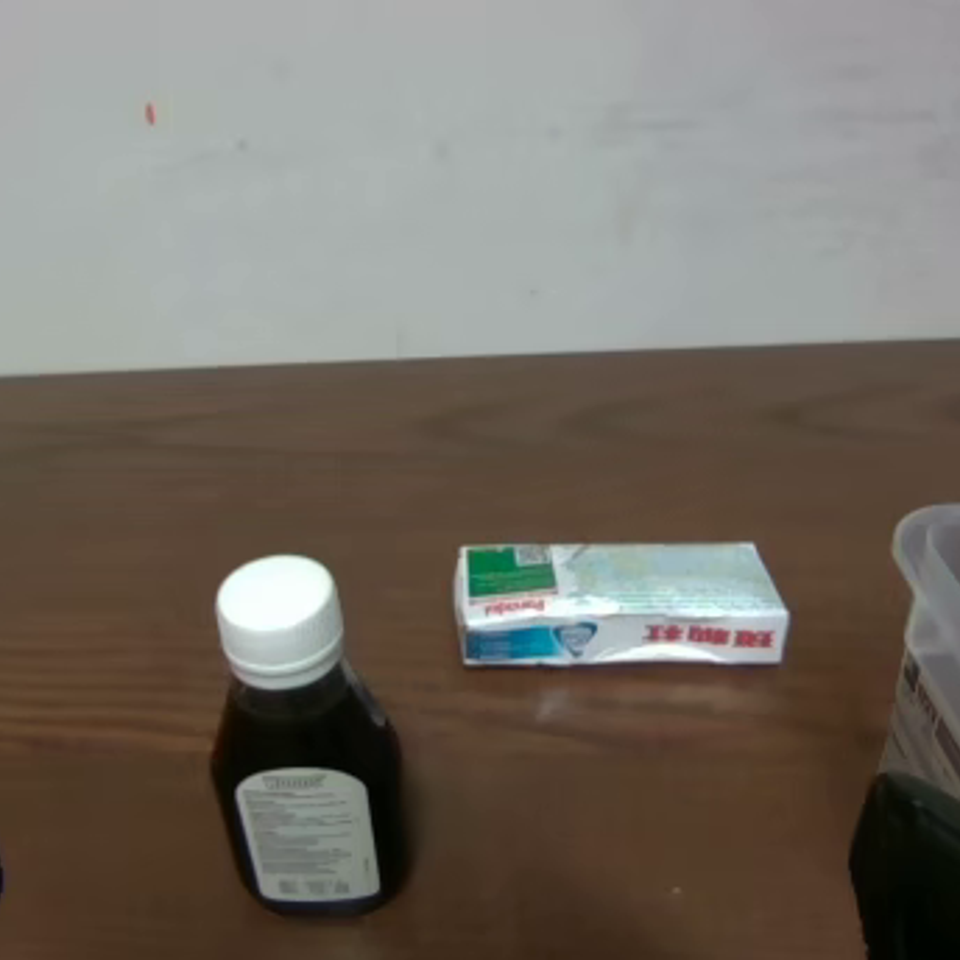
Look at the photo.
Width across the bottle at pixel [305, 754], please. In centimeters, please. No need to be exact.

5 centimeters

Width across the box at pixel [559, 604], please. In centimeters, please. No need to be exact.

5 centimeters

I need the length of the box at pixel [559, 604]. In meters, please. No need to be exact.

0.12 meters

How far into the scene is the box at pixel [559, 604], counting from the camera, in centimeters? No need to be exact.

34 centimeters

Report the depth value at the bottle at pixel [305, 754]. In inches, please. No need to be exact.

9 inches

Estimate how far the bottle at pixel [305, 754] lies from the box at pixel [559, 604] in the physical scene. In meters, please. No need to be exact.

0.14 meters

